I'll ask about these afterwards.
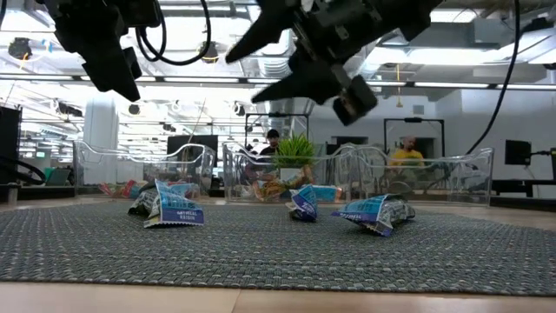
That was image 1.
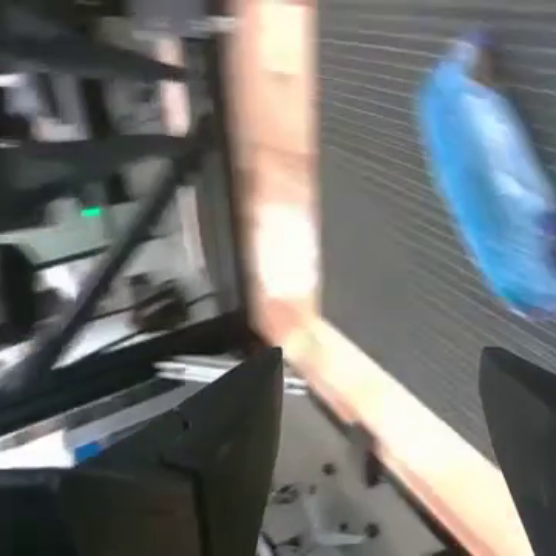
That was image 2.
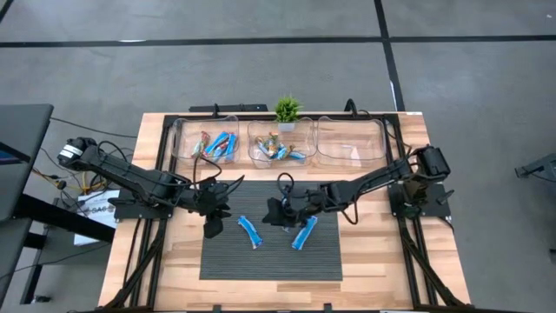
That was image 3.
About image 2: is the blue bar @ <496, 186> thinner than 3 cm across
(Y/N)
N
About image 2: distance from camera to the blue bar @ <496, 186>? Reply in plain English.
I'd estimate 20.2 cm.
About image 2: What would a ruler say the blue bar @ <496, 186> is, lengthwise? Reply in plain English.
Approximately 12.0 cm.
